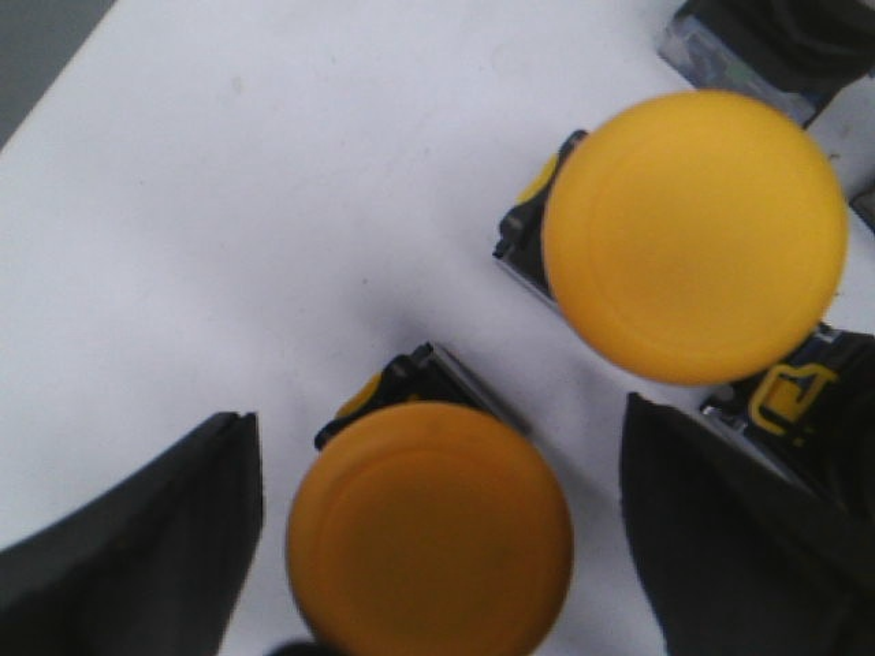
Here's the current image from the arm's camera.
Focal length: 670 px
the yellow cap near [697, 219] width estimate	3.8cm
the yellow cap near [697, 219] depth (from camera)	8.6cm
